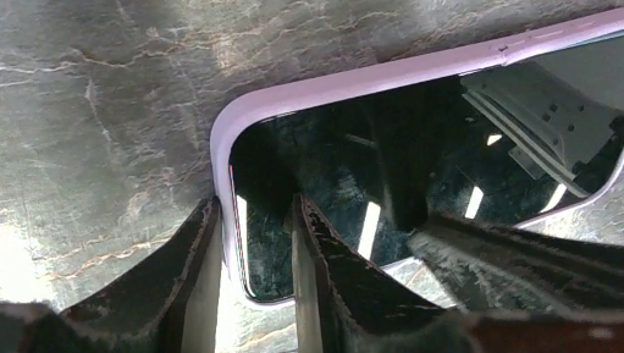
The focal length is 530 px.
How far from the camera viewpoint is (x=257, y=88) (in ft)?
0.449

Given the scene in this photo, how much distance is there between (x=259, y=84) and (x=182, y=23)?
2.7cm

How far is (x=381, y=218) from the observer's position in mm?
171

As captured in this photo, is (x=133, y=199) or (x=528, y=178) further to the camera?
(x=528, y=178)

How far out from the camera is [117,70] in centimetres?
11.8

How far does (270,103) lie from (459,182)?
0.076m

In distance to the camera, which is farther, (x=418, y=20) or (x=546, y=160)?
(x=546, y=160)

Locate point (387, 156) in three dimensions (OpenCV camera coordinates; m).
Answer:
(0.022, -0.006, 0.157)

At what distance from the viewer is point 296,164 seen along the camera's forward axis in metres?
0.144

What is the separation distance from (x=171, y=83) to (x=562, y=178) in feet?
0.473

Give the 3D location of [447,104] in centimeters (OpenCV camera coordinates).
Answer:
(3.8, -2.1, 15.5)

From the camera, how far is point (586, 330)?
35 millimetres

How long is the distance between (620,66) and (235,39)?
127 mm

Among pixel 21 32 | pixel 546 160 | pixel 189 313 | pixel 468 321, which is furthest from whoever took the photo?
pixel 546 160

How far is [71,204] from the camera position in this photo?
133mm

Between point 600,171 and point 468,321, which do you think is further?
point 600,171

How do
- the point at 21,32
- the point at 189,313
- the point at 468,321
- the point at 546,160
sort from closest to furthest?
the point at 468,321 < the point at 189,313 < the point at 21,32 < the point at 546,160

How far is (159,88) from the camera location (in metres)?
0.125

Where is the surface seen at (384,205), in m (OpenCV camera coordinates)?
(0.022, 0.009, 0.168)

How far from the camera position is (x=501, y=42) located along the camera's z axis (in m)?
0.157

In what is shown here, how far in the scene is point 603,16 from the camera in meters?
0.169

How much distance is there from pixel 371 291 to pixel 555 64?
0.367 ft

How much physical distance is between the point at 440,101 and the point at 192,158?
72 millimetres
